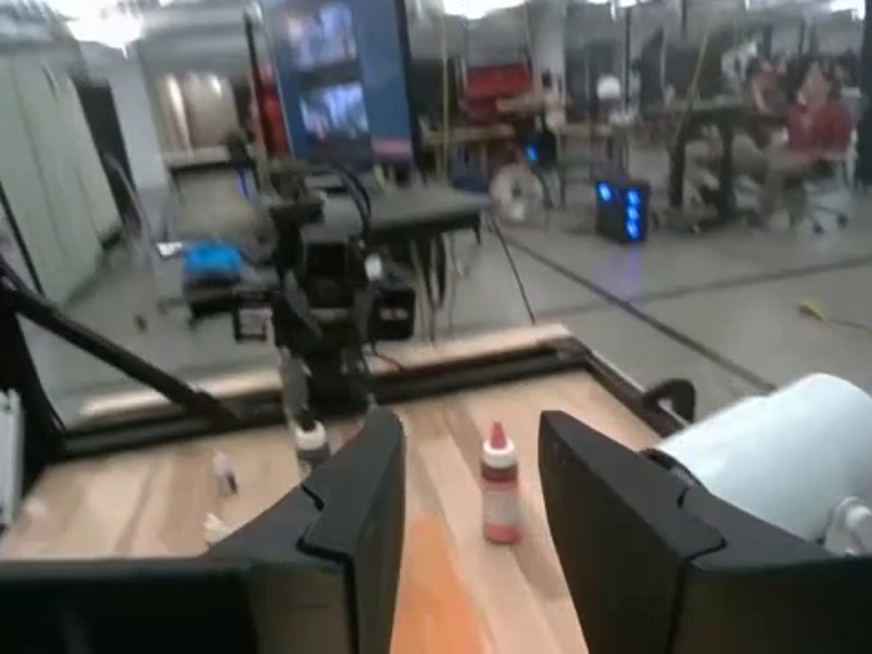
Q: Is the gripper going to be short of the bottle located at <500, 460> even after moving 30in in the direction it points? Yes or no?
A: no
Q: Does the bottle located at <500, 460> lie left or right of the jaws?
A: right
